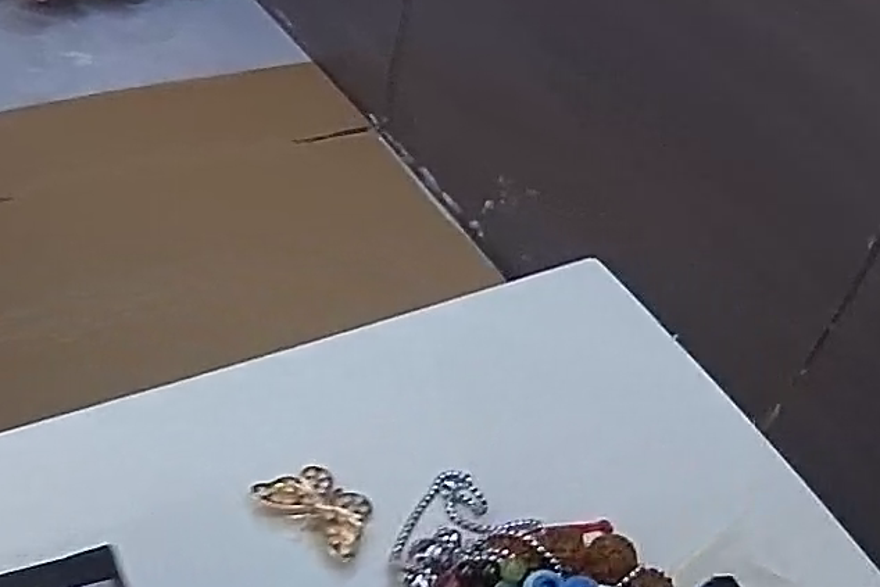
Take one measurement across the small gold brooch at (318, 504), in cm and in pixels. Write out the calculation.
Real size ≈ 3.4 cm
Edges: (281, 477), (361, 535)
Size in pixels = √((361 − 281)² + (535 − 477)²) = 99 px
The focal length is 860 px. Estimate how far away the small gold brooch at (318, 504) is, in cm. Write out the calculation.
Distance = focal length × real size / size in pixels = 860 × 3.4 / 99 = 29.5 cm
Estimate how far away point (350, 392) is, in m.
0.33
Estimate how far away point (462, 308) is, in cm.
37.3
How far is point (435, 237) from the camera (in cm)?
114.3
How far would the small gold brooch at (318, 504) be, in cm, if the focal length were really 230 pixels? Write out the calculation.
Distance = focal length × real size / size in pixels = 230 × 3.4 / 99 = 7.9 cm
